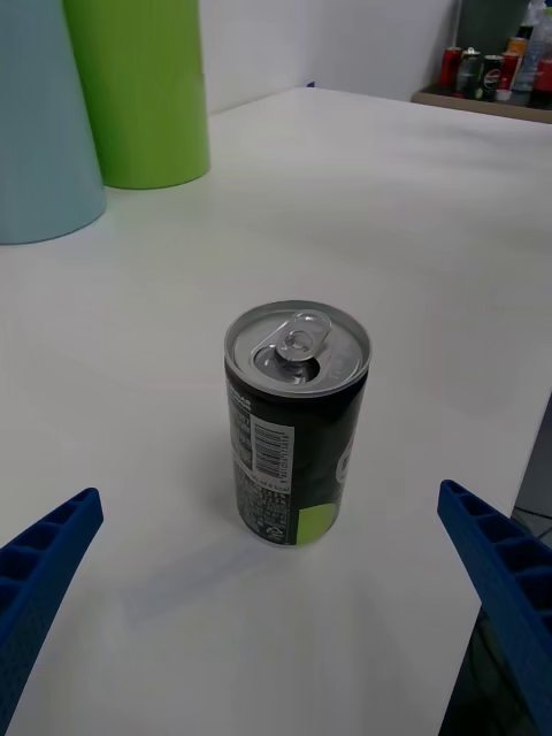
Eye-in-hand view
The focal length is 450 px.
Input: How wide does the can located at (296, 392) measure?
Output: Approx. 0.048 m.
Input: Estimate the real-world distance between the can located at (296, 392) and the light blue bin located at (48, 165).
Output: Approx. 0.381 m.
